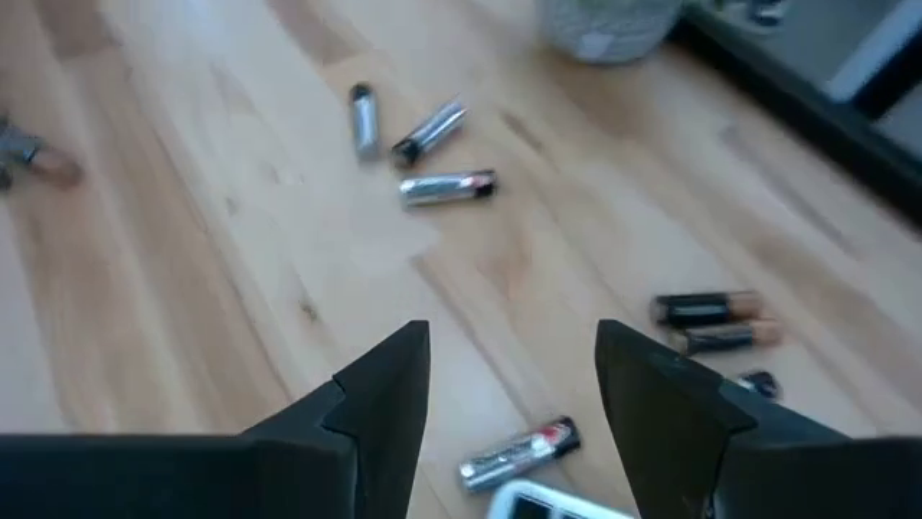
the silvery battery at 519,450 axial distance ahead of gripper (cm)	5.0
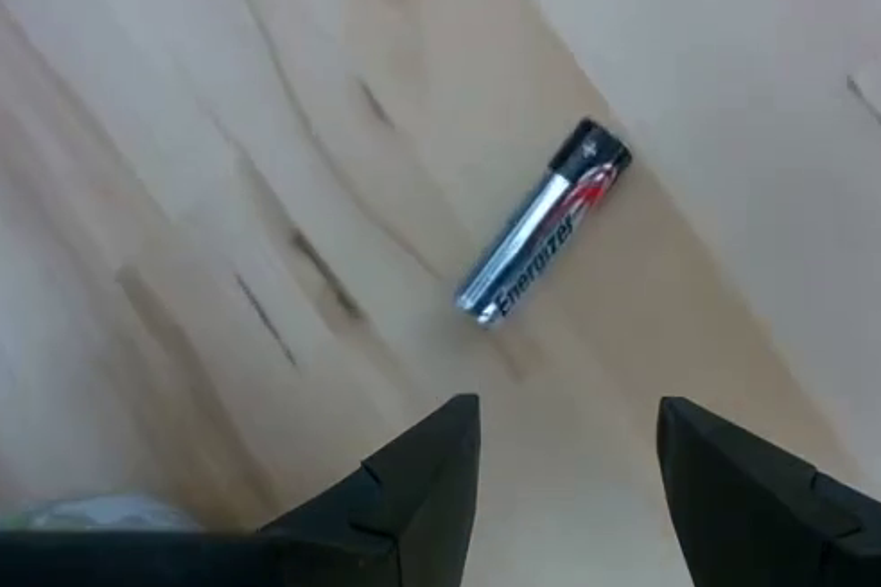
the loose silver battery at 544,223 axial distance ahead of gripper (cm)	3.4
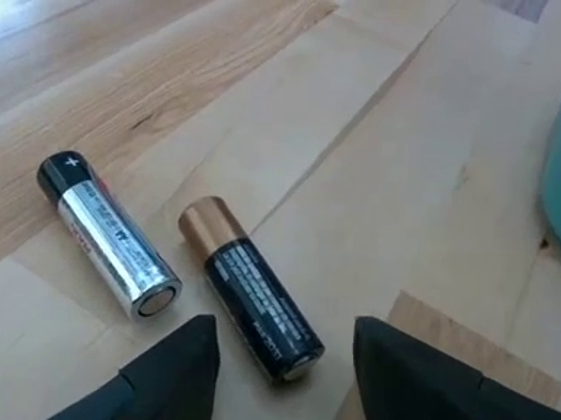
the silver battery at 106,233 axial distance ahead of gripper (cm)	0.9
